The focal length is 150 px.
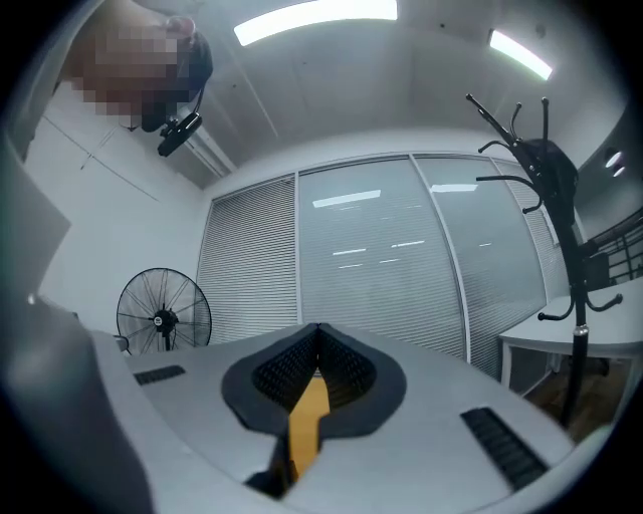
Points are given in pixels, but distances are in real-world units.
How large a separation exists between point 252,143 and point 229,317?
6.966 feet

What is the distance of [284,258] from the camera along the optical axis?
1.119 m

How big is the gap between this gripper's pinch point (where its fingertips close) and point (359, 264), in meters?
0.916

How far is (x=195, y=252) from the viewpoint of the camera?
1329mm

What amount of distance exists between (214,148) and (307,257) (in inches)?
62.17

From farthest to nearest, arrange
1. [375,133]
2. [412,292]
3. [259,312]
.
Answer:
[375,133]
[259,312]
[412,292]

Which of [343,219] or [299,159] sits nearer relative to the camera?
[343,219]

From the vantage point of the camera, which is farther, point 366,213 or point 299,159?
point 299,159

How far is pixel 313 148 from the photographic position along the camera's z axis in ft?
4.637

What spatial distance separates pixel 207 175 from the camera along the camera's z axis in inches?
67.97

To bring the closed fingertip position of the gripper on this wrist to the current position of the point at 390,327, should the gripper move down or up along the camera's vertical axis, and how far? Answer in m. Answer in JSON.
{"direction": "down", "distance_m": 0.404}

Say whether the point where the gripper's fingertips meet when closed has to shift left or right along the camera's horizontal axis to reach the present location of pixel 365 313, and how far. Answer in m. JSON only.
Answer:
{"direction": "right", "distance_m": 0.279}

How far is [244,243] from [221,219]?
492 millimetres

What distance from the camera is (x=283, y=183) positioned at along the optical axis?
4.437ft

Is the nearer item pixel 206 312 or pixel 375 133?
pixel 206 312

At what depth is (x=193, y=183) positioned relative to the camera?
1.491 meters

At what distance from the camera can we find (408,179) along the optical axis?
1.093 metres

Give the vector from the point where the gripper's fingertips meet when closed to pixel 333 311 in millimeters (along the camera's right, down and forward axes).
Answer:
(81, 321, 826)

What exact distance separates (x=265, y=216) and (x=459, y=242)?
5.127 ft

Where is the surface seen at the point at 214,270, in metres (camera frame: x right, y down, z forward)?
(-0.997, 0.159, 1.237)

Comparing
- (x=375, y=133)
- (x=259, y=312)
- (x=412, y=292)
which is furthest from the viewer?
(x=375, y=133)

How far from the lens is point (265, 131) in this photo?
5.438 ft

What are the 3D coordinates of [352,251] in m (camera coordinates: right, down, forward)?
(0.209, -0.014, 1.021)

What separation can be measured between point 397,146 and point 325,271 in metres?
1.411

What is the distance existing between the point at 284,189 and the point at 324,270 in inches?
33.66

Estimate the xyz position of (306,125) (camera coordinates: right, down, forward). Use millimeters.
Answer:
(-183, -1603, 1564)

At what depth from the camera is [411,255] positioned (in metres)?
0.926
